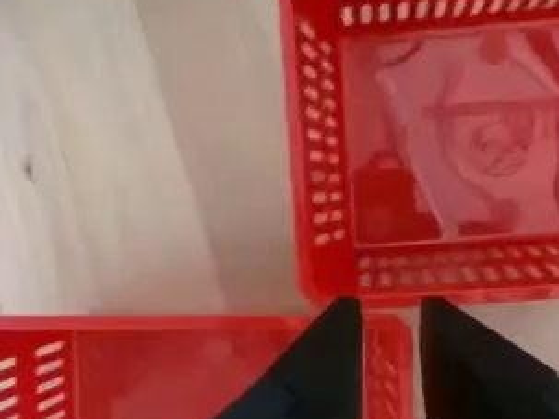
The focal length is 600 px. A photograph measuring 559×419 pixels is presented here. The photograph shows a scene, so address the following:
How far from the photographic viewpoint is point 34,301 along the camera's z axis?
266 mm

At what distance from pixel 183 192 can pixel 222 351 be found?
67 mm

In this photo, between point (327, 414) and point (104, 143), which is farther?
point (104, 143)

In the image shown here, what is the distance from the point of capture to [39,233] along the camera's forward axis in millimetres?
266

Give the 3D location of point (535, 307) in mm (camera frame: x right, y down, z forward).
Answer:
(103, 39, 230)

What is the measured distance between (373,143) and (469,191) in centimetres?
4.3

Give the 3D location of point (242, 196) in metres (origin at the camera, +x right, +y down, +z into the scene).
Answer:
(-0.015, -0.005, 0.251)

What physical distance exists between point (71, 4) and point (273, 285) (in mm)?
147

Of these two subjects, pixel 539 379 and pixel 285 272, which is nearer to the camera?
pixel 539 379

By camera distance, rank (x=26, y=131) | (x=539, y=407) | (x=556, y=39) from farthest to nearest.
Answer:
1. (x=26, y=131)
2. (x=556, y=39)
3. (x=539, y=407)

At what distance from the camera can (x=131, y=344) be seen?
252 mm

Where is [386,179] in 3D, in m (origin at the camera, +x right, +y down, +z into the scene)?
(0.044, -0.012, 0.239)

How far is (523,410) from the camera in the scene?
0.198 feet

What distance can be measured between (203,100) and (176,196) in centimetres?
4.2

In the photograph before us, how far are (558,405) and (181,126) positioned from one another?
214 mm

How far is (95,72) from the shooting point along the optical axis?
262 mm

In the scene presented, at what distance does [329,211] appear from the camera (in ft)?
0.712

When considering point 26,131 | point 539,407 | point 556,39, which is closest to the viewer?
point 539,407

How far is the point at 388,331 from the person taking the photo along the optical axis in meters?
0.191

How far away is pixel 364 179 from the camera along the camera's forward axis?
241 mm

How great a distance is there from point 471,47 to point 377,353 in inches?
5.00

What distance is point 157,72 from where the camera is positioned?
0.257 m

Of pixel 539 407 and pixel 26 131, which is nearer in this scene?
pixel 539 407
